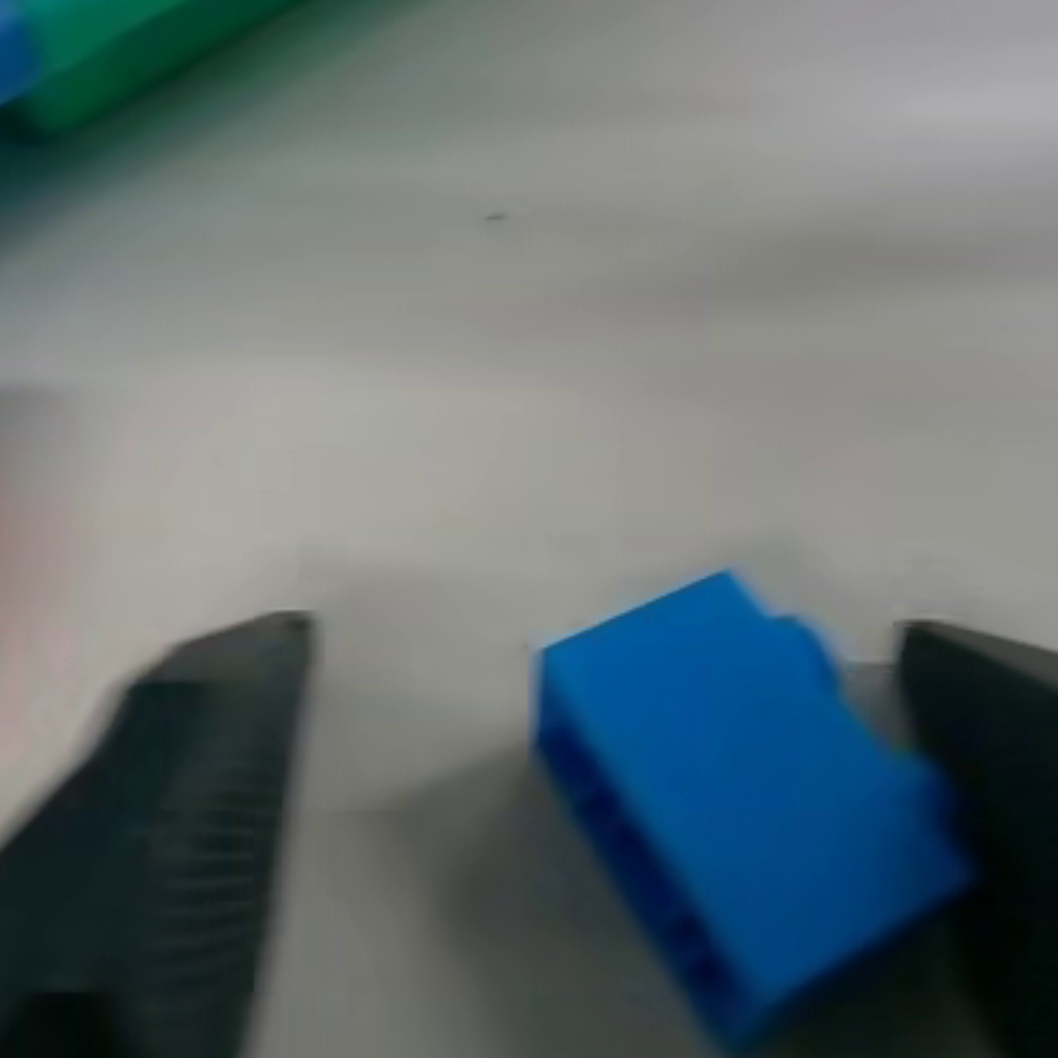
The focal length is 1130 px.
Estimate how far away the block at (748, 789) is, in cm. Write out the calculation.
True size ≈ 3.4 cm
Edge pixels: (635, 611), (856, 957)
Apparent size = √((856 - 635)² + (957 - 611)²) = 411 px
Distance = focal length × true size / apparent size = 1130 × 3.4 / 411 = 9.3 cm
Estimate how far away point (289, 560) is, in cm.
12.3
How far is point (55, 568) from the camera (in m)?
0.124
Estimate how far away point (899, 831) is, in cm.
8.5
